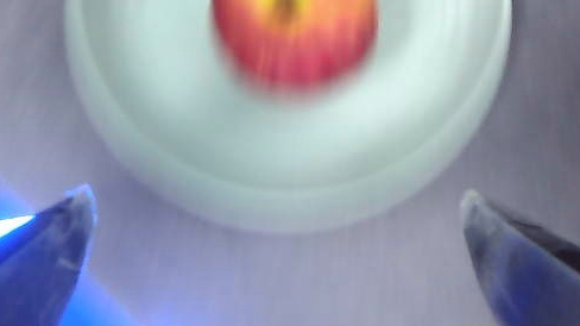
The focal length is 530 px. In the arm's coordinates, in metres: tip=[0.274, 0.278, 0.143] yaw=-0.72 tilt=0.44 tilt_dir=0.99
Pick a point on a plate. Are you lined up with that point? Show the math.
Plate: pixel (250, 158)
Going straight down, the gripper lands at: (296, 173)
Gap right in the picture ≈ -0.023 m
Gap up in the picture ≈ 0.006 m
Picture right, in the arm's axes = (cos(yaw), sin(yaw)) = (cos(-0.72), sin(-0.72)) = (0.752, -0.659)
Picture up, in the arm's axes = (-sin(yaw), cos(yaw)) = (0.659, 0.752)
Move = gap right * picture right + gap up * picture up = -0.023 * (0.752, -0.659) + 0.006 * (0.659, 0.752) = (-0.013, 0.020) m
New position = tip + move = (0.274, 0.278) + (-0.013, 0.020) = (0.261, 0.298) m
Length of the move = sqrt((-0.013)^2 + 0.020^2) = 0.024 m
Lined up (within 0.02 m)? 0.024 >= 0.02, so no
